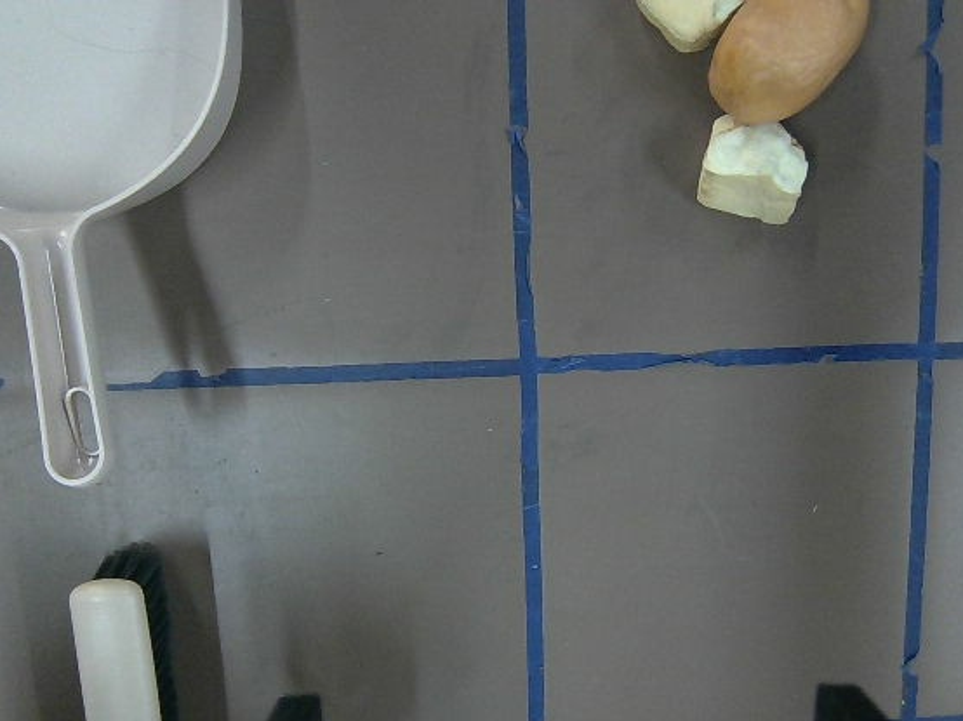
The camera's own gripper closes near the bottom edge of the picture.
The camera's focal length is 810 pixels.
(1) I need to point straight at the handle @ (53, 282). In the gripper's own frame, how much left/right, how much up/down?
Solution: 233 mm left, 97 mm up.
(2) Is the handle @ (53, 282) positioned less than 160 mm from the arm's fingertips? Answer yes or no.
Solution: No.
